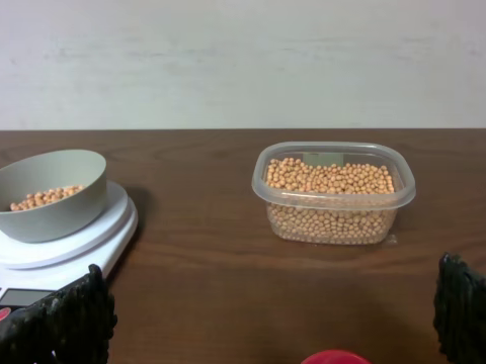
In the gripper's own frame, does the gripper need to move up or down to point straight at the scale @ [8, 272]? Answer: Down.
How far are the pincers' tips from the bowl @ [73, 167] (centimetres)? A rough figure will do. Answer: About 36 cm.
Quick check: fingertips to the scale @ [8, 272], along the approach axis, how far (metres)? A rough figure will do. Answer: About 0.16 m.
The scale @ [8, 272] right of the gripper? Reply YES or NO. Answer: NO.
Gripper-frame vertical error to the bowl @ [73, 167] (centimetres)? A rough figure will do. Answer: 7 cm down.
